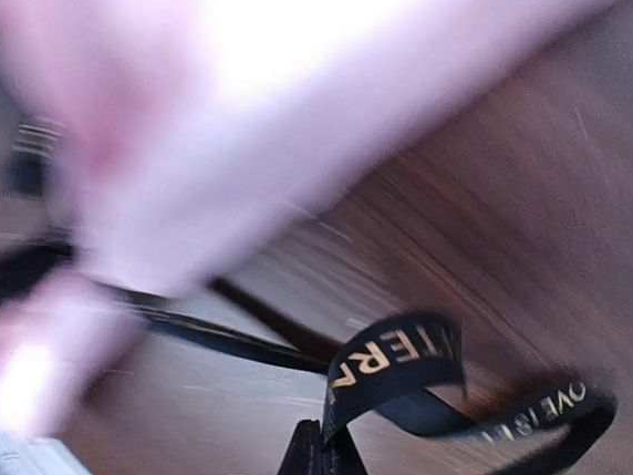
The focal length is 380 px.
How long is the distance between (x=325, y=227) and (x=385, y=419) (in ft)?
0.364

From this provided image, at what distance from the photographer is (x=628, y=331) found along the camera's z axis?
163mm

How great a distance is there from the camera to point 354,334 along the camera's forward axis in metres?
0.193

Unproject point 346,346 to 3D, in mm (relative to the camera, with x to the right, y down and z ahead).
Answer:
(16, 57, 192)

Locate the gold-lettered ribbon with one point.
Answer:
(400, 353)

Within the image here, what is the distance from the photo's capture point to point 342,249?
19.6 centimetres

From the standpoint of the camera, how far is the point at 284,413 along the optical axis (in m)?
0.200

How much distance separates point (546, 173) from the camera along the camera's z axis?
0.577 ft

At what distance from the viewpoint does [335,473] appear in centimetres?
6.7

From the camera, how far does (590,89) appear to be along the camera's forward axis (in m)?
0.170

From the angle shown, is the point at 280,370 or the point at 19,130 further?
the point at 19,130

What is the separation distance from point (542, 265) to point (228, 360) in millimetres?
184

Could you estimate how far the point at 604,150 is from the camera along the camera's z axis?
16.8 cm

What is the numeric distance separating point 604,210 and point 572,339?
0.244 feet

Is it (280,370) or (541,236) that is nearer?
(541,236)

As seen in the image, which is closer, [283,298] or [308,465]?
[308,465]

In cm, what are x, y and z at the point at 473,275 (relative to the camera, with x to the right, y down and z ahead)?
(8.1, 2.0, 18.3)

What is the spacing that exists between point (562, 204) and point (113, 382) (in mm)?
304
